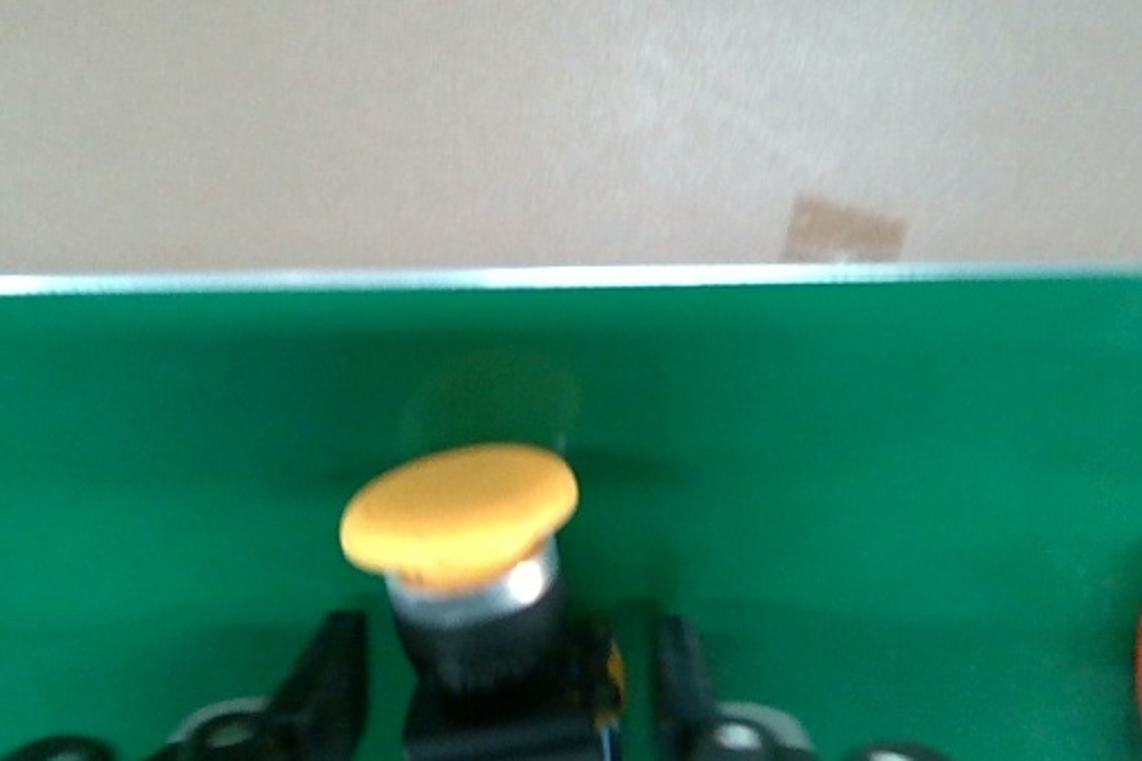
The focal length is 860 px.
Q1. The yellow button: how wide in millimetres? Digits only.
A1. 37

